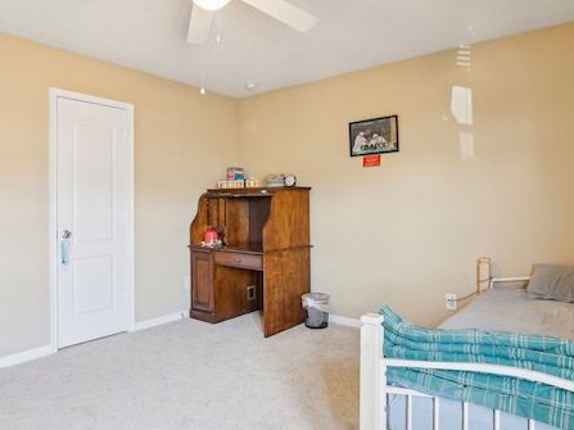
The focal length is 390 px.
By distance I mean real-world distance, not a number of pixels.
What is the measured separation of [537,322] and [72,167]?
3.55 metres

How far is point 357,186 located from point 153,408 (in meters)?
2.60

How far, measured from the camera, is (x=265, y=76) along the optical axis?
3.97 metres

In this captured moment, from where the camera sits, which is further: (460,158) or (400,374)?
(460,158)

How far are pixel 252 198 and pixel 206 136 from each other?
0.88 m

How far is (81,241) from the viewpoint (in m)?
3.35

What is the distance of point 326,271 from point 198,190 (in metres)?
1.67

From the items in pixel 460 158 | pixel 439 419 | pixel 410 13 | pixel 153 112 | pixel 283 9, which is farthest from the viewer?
pixel 153 112

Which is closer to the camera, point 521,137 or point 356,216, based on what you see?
point 521,137

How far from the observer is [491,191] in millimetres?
3160

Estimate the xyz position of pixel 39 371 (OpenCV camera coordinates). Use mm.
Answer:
(-1811, 1143, 2797)

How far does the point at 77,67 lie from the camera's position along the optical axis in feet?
10.9

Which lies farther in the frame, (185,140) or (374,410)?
(185,140)

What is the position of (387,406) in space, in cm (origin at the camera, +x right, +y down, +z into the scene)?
(37, 71, 144)

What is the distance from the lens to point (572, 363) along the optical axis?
1134mm

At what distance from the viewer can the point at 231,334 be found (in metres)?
3.65

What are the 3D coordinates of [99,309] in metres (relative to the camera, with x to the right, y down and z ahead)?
(-1.69, 0.86, 3.47)

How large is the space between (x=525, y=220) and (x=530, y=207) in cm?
10

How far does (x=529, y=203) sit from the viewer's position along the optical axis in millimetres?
2991

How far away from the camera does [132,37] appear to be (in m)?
3.02

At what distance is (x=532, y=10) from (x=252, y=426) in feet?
10.4

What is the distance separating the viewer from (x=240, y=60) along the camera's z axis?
3.52 meters

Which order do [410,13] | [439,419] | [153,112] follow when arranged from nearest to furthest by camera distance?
[439,419]
[410,13]
[153,112]
